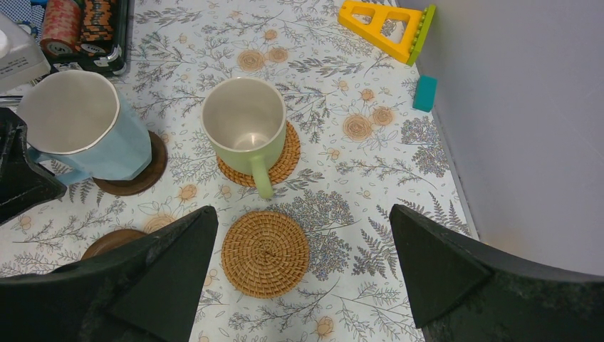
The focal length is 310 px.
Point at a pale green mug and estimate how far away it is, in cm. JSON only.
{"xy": [246, 125], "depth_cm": 36.4}
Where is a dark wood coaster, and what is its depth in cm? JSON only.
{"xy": [146, 172], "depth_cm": 37.2}
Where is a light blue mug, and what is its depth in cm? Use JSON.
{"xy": [85, 135], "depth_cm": 30.2}
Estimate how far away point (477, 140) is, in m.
0.392
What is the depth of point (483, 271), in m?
0.073
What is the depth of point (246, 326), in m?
0.328
